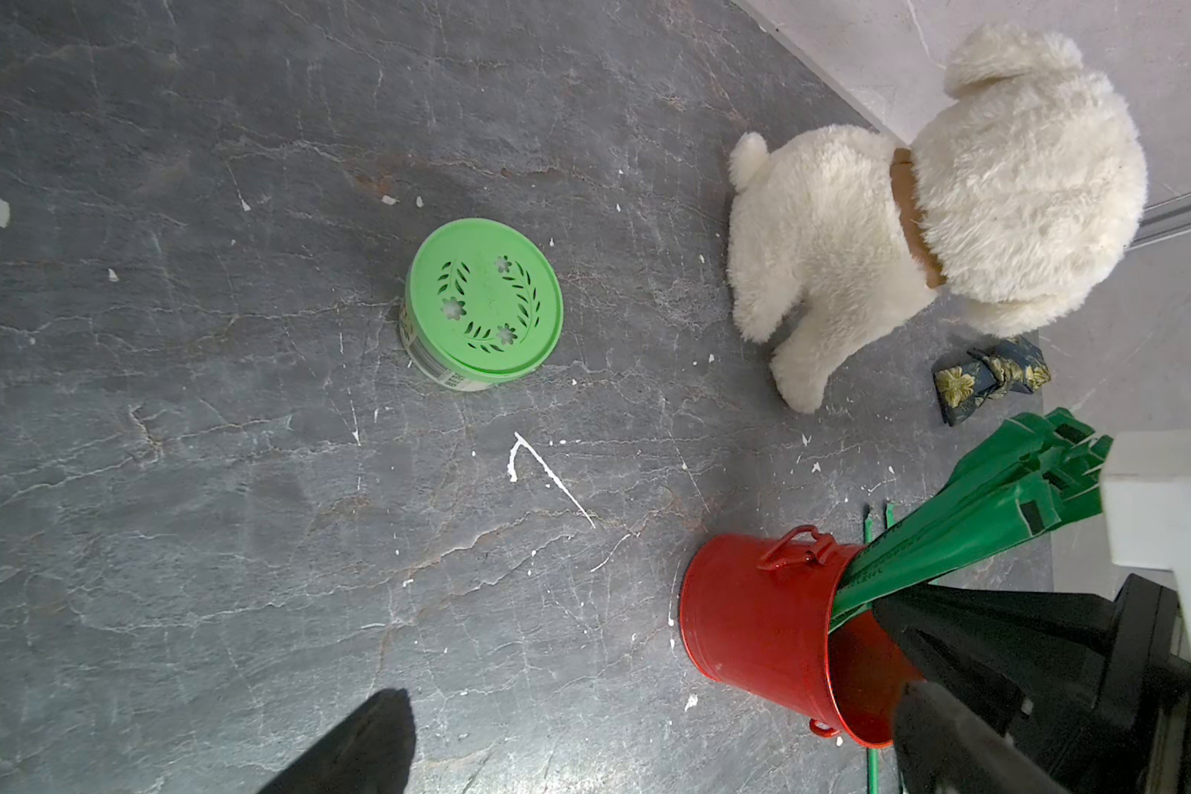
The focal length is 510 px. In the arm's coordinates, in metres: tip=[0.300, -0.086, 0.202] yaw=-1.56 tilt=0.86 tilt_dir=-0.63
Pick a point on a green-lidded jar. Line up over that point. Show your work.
Green-lidded jar: pixel (484, 302)
Where the gripper would land: (437, 610)
Gap right in the picture ~ -0.002 m
Gap up in the picture ~ 0.127 m
Picture right, in the arm's axes = (cos(yaw), sin(yaw)) = (cos(-1.56), sin(-1.56)) = (0.011, -1.000)
Picture up, in the arm's axes = (-sin(yaw), cos(yaw)) = (1.000, 0.011)
Move = gap right * picture right + gap up * picture up = -0.002 * (0.011, -1.000) + 0.127 * (1.000, 0.011) = (0.127, 0.003) m
Target = tip + move = (0.300, -0.086) + (0.127, 0.003) = (0.427, -0.083) m
Length of the move = sqrt(0.127**2 + 0.003**2) = 0.127 m
Lined up already (within 0.02 m)? 0.127 >= 0.02, so no
